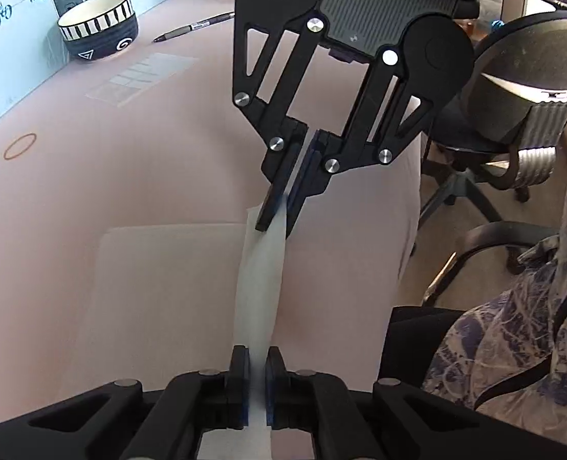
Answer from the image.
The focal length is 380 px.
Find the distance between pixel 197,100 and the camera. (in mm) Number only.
345
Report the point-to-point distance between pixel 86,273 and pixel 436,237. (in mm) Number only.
1117
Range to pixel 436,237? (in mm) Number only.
1152
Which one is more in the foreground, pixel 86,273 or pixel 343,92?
pixel 86,273
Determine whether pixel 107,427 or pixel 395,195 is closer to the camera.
pixel 107,427
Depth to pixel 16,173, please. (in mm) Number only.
304
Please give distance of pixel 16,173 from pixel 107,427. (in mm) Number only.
340
